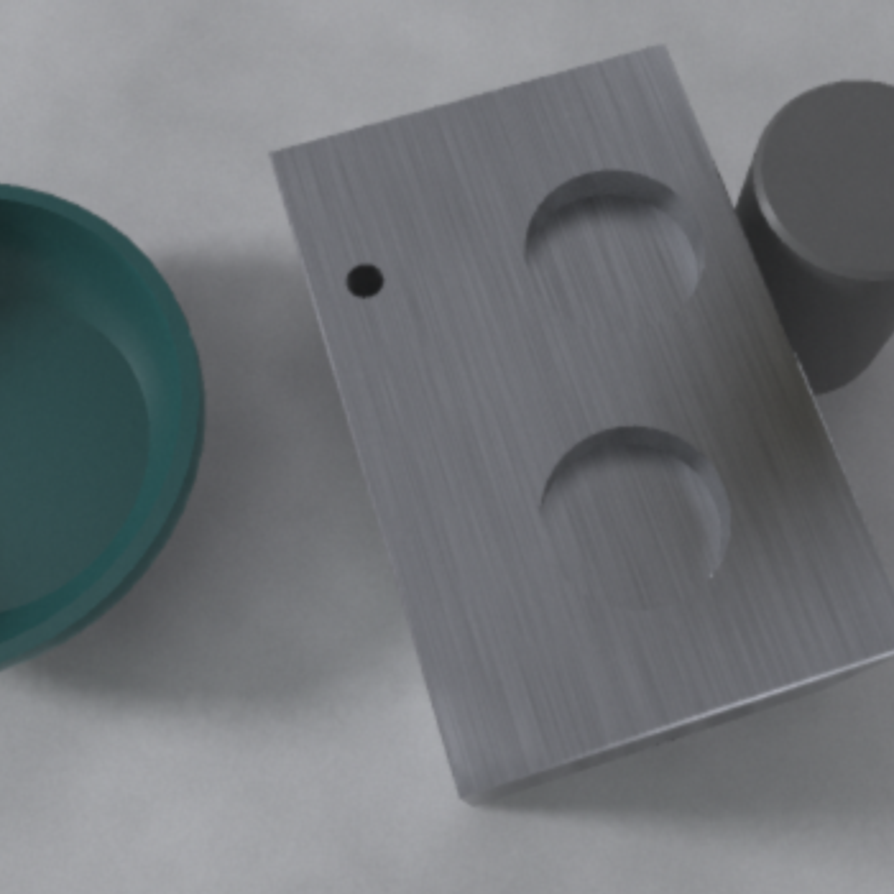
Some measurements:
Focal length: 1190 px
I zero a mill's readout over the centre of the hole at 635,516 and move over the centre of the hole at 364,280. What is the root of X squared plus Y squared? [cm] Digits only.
5.6
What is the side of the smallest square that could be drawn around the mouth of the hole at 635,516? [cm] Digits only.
2.8
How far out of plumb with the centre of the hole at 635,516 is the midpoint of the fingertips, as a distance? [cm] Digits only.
4.8
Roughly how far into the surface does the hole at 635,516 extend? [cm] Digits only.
0.9
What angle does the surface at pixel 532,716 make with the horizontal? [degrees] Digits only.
0
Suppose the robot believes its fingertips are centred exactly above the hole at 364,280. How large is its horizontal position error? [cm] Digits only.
8.2
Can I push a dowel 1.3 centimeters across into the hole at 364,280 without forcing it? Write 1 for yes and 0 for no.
0
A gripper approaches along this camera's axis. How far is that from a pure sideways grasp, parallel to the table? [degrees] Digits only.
72
